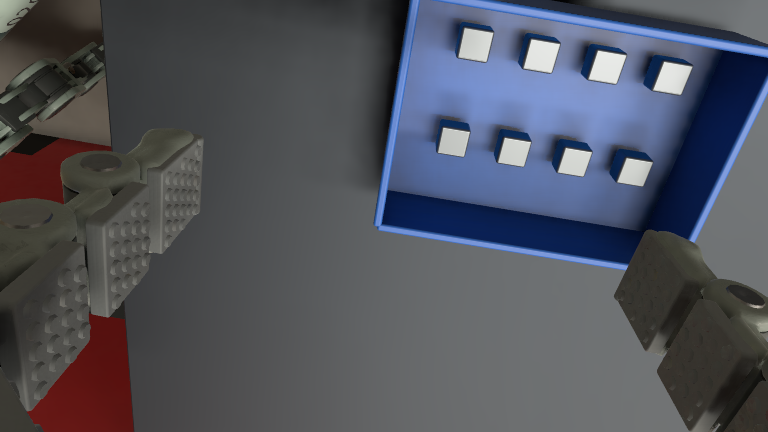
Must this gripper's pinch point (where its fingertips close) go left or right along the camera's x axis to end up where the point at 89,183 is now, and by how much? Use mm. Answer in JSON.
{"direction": "left", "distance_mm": 68}

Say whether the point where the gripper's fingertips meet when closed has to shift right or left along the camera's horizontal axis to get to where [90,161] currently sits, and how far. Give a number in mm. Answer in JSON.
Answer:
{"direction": "left", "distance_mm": 70}

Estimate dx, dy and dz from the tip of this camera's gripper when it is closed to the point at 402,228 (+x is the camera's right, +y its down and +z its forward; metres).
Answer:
(0.004, 0.008, 0.252)

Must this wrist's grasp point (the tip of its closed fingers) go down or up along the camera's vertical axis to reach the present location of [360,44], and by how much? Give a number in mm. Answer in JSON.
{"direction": "up", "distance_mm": 125}

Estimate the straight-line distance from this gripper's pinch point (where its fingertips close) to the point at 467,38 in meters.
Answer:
0.26

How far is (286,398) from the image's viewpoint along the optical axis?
0.58 m

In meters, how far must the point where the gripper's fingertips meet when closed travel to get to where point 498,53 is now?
0.28

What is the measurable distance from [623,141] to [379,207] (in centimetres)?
19.3

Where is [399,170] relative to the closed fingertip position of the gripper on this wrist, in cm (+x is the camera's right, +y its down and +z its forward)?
(0.3, -3.7, 29.6)

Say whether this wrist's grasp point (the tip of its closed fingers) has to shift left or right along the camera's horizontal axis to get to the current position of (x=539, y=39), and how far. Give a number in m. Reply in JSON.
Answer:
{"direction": "right", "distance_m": 0.093}

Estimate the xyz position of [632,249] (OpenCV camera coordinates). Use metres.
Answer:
(0.190, 0.026, 0.426)

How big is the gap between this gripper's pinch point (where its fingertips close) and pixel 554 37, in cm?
28.3

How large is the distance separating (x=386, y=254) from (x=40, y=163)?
3.614 ft

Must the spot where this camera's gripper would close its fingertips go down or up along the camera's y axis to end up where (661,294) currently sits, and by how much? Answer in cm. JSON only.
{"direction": "down", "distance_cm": 1.8}

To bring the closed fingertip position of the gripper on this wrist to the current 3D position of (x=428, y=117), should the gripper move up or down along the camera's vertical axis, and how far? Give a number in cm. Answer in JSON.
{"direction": "up", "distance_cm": 7.5}

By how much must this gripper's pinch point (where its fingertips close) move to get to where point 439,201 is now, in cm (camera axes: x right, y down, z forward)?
(3.5, -1.2, 29.8)

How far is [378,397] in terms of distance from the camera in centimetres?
57.1

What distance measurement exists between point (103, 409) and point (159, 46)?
52.4 cm

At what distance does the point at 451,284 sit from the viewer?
0.50 metres

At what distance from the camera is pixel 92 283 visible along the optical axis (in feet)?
0.35
